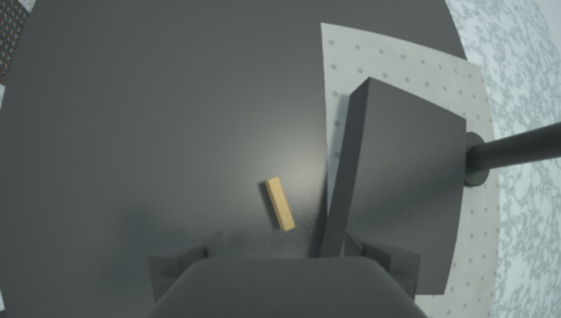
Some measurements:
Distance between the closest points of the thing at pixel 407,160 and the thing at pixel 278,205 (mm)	43 mm
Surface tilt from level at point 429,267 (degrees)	0°
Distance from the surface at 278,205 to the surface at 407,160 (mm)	153 mm
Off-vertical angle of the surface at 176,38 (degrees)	90°
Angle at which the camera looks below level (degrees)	77°
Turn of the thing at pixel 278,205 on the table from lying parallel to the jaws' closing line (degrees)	71°
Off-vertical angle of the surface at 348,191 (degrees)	0°
